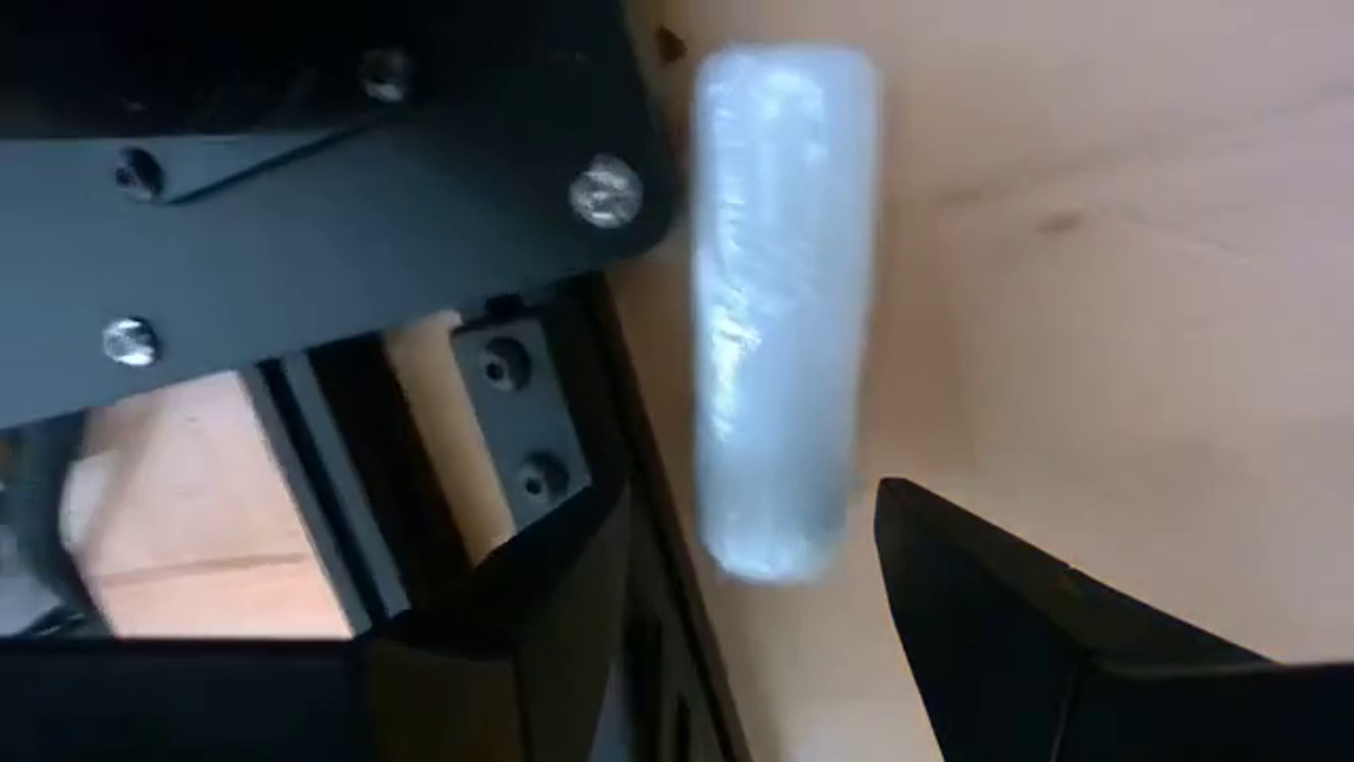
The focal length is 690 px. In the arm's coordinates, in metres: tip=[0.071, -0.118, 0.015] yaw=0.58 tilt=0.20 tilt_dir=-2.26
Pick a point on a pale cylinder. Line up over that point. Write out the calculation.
Pale cylinder: pixel (781, 318)
Where the gripper would land: (752, 476)
Offset right in the picture ≈ 0.004 m
Offset up in the picture ≈ 0.027 m
Picture right, in the arm's axes = (cos(yaw), sin(yaw)) = (cos(0.58), sin(0.58)) = (0.836, 0.548)
Picture up, in the arm's axes = (-sin(yaw), cos(yaw)) = (-0.548, 0.836)
Move = offset right × picture right + offset up × picture up = 0.004 × (0.836, 0.548) + 0.027 × (-0.548, 0.836) = (-0.011, 0.025) m
Target = tip + move = (0.071, -0.118) + (-0.011, 0.025) = (0.060, -0.093) m
Length of the move = √((-0.011)² + 0.025²) = 0.027 m
Lined up already (within 0.02 m)? 0.027 ≥ 0.02, so no
